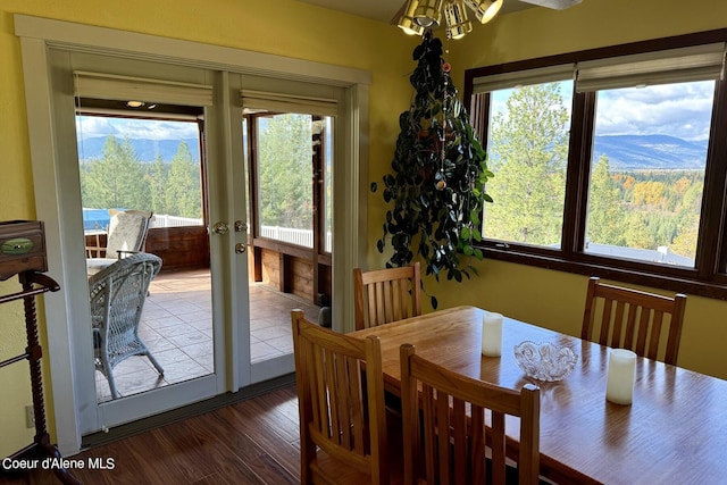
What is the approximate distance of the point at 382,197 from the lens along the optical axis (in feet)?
11.7

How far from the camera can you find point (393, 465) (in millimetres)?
1632

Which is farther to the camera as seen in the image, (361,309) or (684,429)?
(361,309)

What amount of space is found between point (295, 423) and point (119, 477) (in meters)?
0.90

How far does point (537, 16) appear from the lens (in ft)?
9.85

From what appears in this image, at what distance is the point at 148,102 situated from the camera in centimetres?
260

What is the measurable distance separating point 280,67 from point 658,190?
2264 millimetres

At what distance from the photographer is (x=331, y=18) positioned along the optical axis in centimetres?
307

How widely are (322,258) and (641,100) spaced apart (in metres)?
2.22

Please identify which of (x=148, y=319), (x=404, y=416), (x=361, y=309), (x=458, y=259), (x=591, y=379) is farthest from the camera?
(x=458, y=259)

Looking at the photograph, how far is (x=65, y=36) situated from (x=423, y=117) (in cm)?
202

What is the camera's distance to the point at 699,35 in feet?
7.82

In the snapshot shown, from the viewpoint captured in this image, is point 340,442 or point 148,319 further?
point 148,319

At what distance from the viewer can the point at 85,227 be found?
8.16ft

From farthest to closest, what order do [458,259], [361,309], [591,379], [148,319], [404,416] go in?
[458,259], [148,319], [361,309], [591,379], [404,416]

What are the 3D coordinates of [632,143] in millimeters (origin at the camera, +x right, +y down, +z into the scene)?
(1522, -560, 2719)

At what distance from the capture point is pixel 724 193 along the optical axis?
240 cm

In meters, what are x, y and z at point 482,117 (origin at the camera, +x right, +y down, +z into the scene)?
(0.86, -0.90, 3.46)

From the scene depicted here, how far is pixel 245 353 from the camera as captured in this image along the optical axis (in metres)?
3.10

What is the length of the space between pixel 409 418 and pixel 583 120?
7.65 feet

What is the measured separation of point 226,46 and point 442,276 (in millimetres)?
2207

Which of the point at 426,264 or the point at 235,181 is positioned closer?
the point at 235,181

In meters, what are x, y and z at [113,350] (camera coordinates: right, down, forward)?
(-1.38, 0.60, 2.65)
